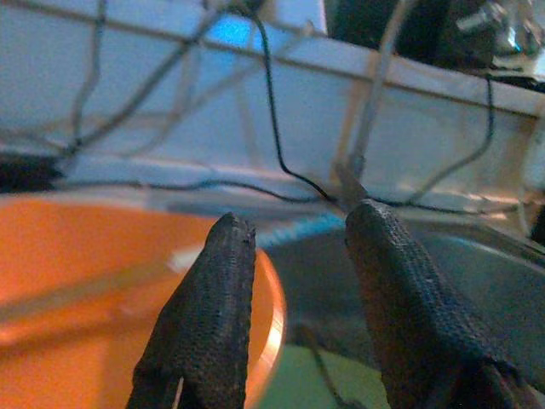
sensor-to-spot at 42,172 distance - 39.5 cm.
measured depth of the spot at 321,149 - 52.3 cm.
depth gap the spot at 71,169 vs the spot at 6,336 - 22.7 cm.
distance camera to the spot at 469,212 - 65.2 cm.
